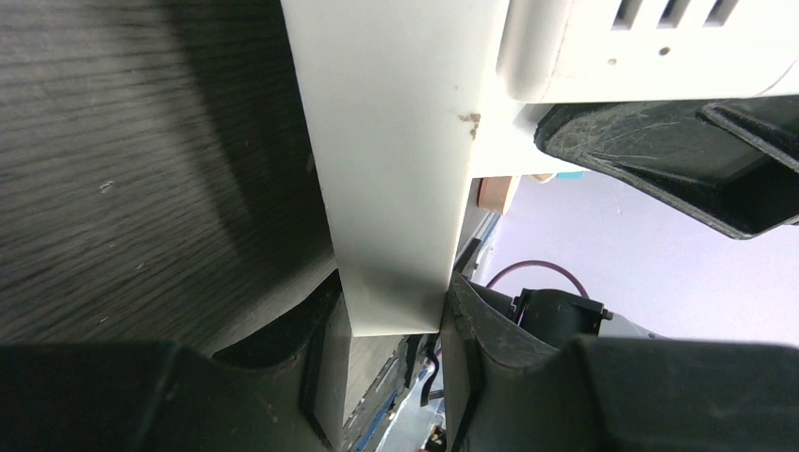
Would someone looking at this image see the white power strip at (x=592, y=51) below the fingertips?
no
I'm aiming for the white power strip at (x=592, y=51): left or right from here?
right
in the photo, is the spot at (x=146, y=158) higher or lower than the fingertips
higher
